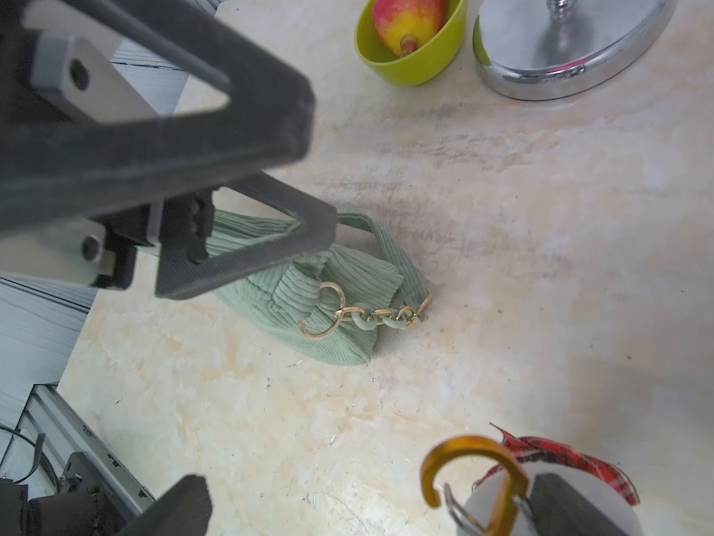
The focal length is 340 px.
fingertip distance (the bag @ [308, 289]) (cm): 12
